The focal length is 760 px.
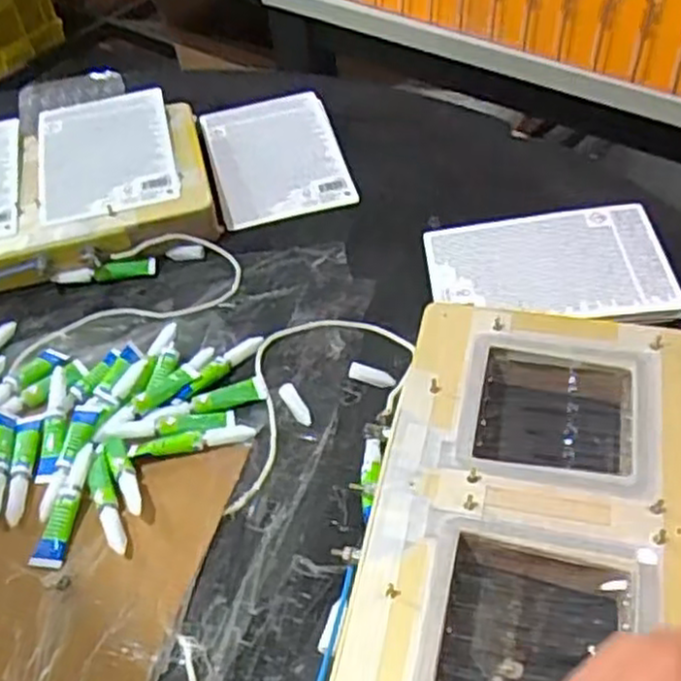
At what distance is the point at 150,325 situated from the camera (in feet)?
1.88

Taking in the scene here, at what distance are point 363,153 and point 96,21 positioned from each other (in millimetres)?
2250

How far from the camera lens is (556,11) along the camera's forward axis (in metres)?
0.77

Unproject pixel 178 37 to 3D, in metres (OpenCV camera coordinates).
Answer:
(-0.362, -0.671, 1.714)

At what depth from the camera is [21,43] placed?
2.36m

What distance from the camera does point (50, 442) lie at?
0.49 metres

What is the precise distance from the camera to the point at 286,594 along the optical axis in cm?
42.5

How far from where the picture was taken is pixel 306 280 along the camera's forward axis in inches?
23.39

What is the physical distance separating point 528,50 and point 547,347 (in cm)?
41.5

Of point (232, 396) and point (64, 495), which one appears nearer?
point (64, 495)

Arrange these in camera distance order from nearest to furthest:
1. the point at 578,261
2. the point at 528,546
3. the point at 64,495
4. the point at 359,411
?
the point at 528,546 → the point at 64,495 → the point at 359,411 → the point at 578,261

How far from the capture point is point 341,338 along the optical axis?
0.56 m

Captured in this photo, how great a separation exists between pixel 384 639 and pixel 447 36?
66.1 cm

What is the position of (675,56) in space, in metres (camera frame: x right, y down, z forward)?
(0.290, -0.245, 0.688)

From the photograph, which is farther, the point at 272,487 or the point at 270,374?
the point at 270,374

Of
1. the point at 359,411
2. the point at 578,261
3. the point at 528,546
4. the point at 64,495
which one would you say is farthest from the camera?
the point at 578,261

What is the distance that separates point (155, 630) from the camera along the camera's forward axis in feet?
1.34

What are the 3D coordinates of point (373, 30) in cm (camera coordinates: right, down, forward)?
(3.8, -35.8, 90.4)

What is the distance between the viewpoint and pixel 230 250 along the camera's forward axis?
62.1 cm

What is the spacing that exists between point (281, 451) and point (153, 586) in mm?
117

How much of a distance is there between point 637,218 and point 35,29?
7.442 ft

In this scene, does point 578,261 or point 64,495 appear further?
point 578,261

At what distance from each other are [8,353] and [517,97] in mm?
574
